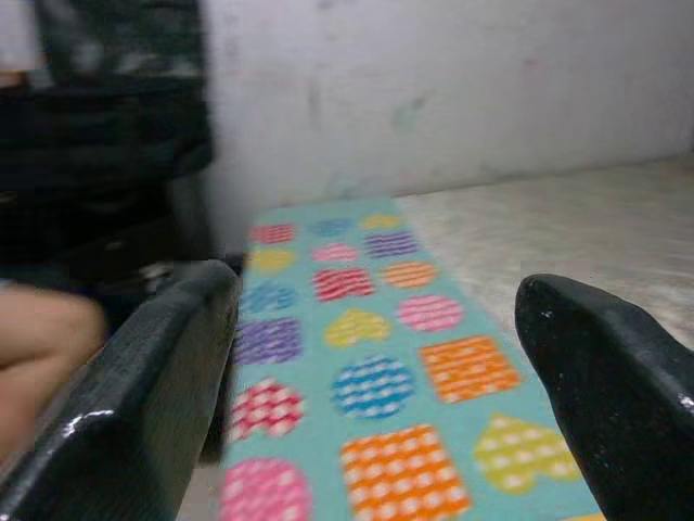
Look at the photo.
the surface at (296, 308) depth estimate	87 centimeters
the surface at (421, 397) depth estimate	63 centimeters
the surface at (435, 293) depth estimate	89 centimeters
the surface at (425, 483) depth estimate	51 centimeters
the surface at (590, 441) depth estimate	7 centimeters
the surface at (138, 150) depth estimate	92 centimeters
